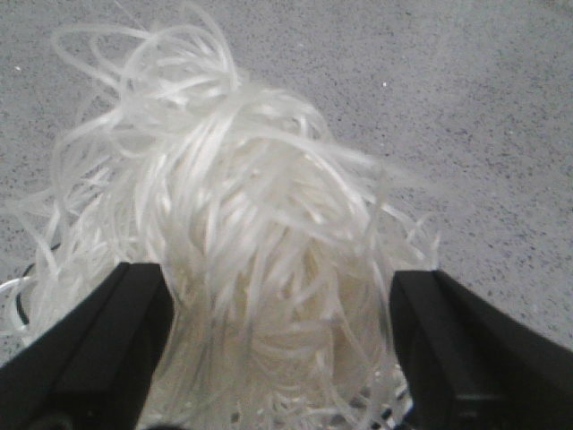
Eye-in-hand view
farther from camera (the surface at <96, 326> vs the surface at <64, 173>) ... surface at <64, 173>
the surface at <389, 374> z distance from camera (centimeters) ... 13.3
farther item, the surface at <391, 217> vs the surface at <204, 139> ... surface at <391, 217>
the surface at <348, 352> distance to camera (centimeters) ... 12.4
